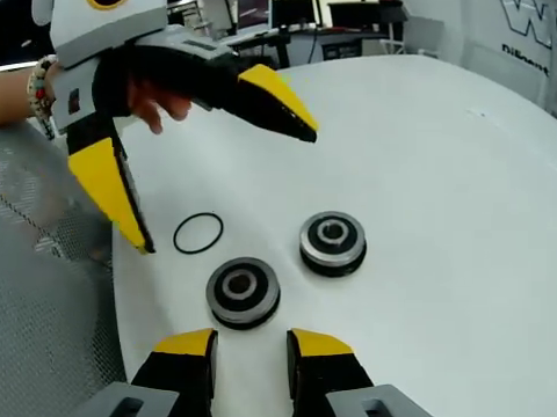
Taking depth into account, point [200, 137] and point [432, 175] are 29.7 cm apart.
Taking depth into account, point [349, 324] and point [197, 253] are 11.9 cm apart.
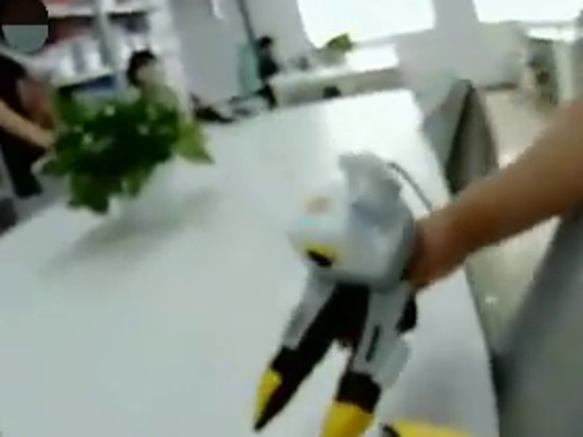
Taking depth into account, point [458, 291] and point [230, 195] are 61.2 cm apart.
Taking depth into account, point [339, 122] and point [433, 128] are 44.5 cm apart.
